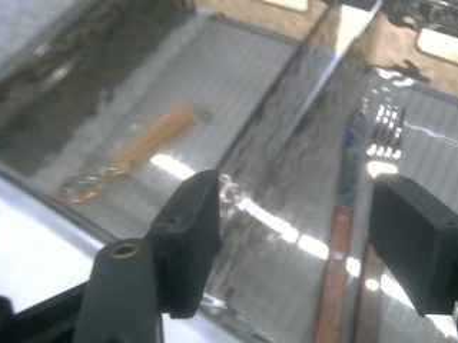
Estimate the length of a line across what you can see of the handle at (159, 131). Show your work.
True size: about 8.2 cm
Edges: (116, 166), (190, 107)
Size in pixels = sqrt((190 - 116)^2 + (166 - 107)^2) = 95 px
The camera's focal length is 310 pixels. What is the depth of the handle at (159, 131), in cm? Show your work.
Depth = focal length * true size / size in pixels = 310 * 8.2 / 95 = 26.8 cm
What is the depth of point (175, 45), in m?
0.322
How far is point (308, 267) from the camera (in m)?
0.223
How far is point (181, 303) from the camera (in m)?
0.071
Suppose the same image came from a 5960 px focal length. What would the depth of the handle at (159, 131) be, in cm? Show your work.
Depth = focal length * true size / size in pixels = 5960 * 8.2 / 95 = 514.4 cm
